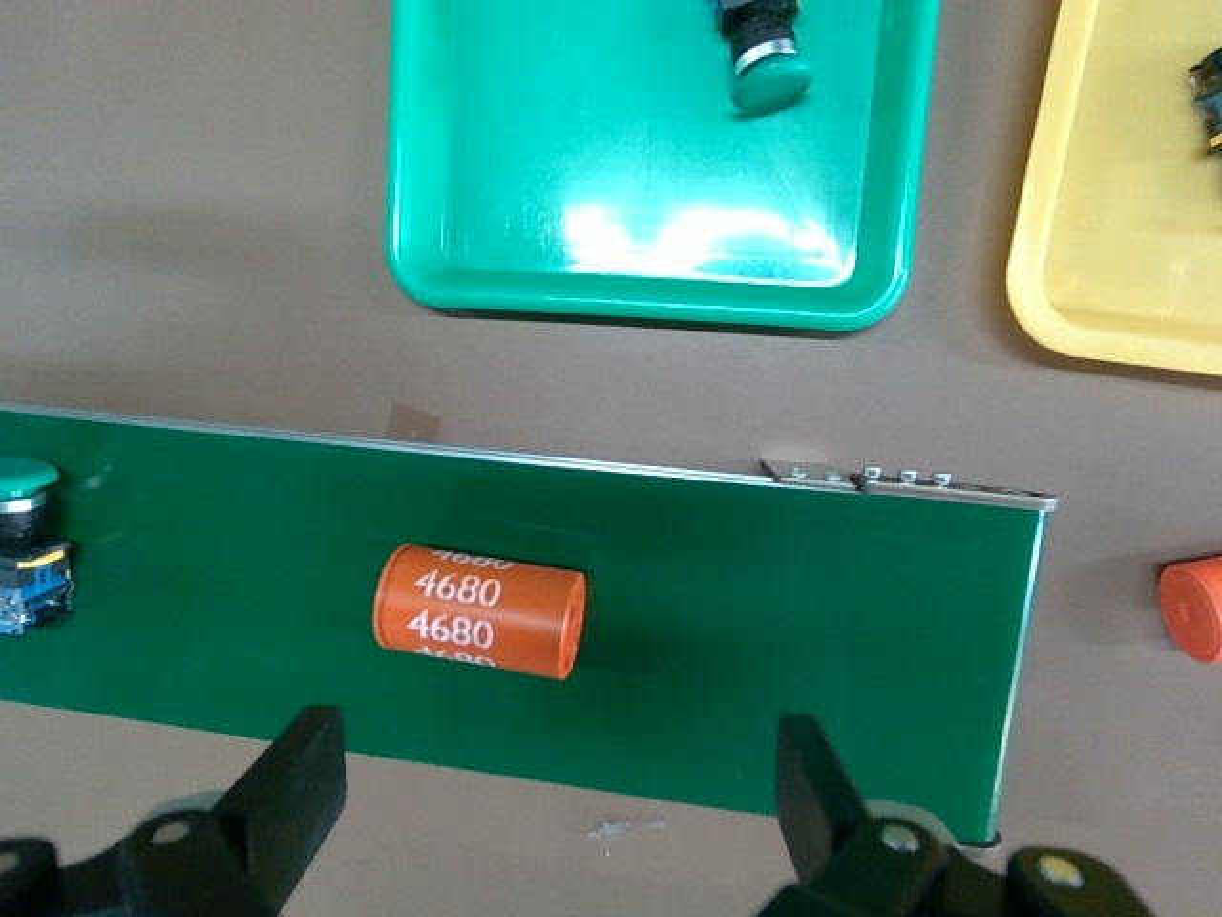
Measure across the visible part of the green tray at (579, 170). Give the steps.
Real size ≈ 25.1 cm
Endpoints: (390, 165), (919, 165)
Apparent size = 919 - 390 = 529 px
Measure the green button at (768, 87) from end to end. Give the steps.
Real size ≈ 3.6 cm
Endpoints: (735, 104), (808, 67)
Apparent size = sqrt((808 - 735)^2 + (104 - 67)^2) = 82 px
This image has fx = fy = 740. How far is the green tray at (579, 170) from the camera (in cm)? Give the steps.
Distance = focal length * real size / apparent size = 740 * 25.1 / 529 = 35.1 cm
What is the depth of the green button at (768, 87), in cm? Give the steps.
Distance = focal length * real size / apparent size = 740 * 3.6 / 82 = 32.5 cm
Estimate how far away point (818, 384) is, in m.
0.372
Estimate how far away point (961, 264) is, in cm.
35.6
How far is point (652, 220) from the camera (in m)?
0.372
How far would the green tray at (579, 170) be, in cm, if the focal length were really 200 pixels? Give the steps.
Distance = focal length * real size / apparent size = 200 * 25.1 / 529 = 9.5 cm
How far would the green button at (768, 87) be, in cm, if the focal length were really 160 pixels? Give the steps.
Distance = focal length * real size / apparent size = 160 * 3.6 / 82 = 7.0 cm
